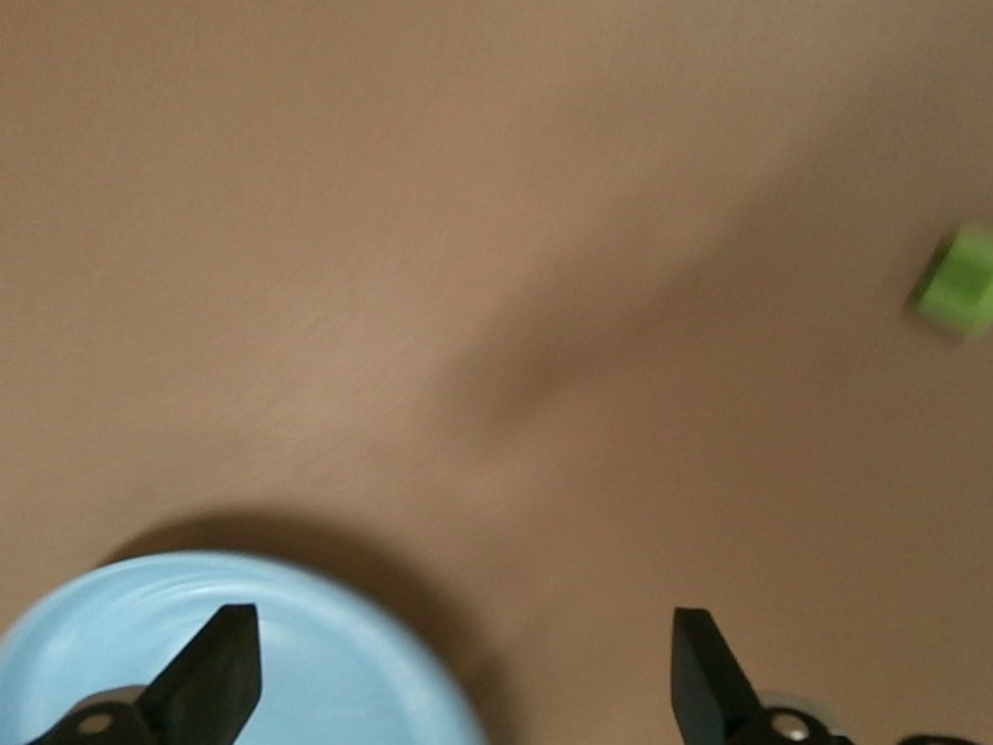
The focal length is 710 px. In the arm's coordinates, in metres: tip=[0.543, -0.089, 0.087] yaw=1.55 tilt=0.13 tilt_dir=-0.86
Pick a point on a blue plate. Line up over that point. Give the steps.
Blue plate: at (360, 727)
Going straight down, the gripper lands at: (505, 508)
Gap right in the picture ~ -0.058 m
Gap up in the picture ~ -0.090 m
Picture right, in the arm's axes = (cos(yaw), sin(yaw)) = (cos(1.55), sin(1.55)) = (0.021, 1.000)
Picture up, in the arm's axes = (-sin(yaw), cos(yaw)) = (-1.000, 0.021)
Move = gap right * picture right + gap up * picture up = -0.058 * (0.021, 1.000) + (-0.090) * (-1.000, 0.021) = (0.089, -0.060) m
New position = tip + move = (0.543, -0.089) + (0.089, -0.060) = (0.632, -0.149) m
Distance to move = sqrt(0.089**2 + (-0.060)**2) = 0.107 m
Already lined up (within 0.02 m)? 0.107 >= 0.02, so no
